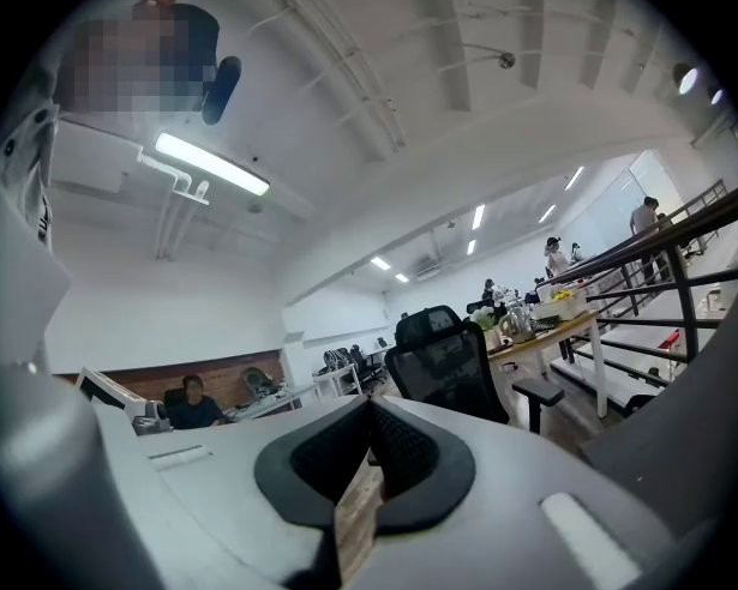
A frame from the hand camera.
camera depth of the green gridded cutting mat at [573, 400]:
no green gridded cutting mat in this image
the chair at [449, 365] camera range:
0.82 meters
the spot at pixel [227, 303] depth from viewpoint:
2.31 meters
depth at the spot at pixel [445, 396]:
0.76 meters
